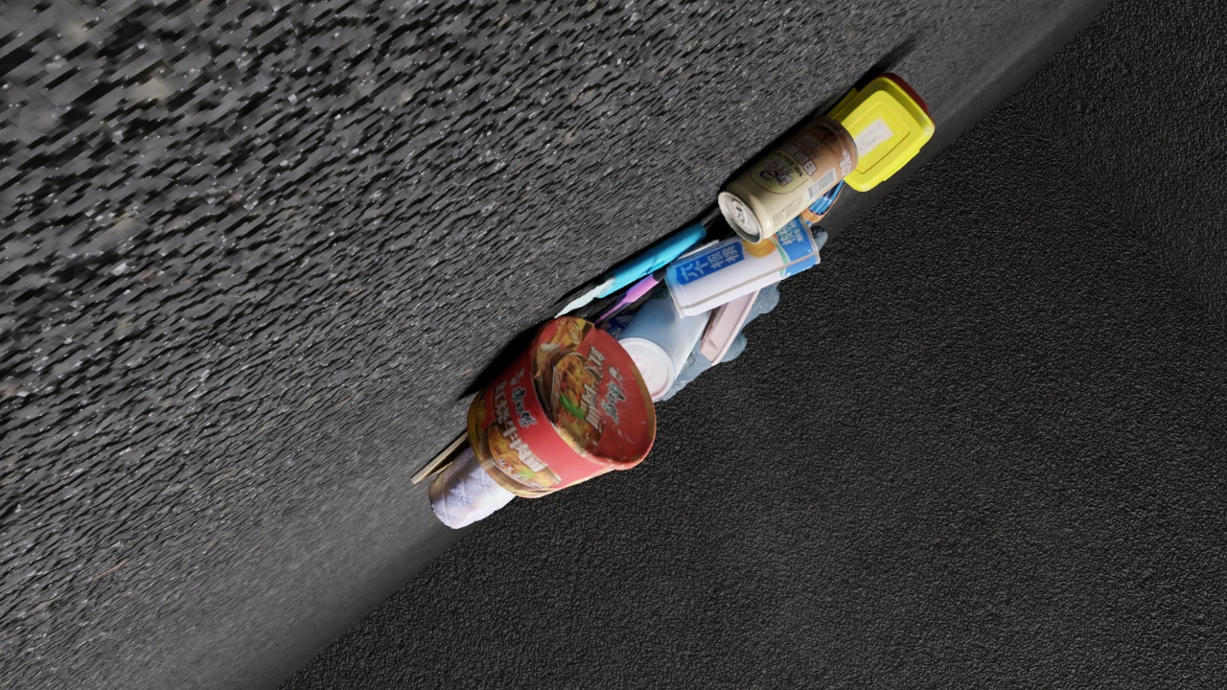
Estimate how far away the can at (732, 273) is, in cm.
79.6
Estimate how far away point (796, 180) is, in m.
0.731
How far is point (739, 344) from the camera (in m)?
1.224
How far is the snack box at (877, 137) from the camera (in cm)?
81.0
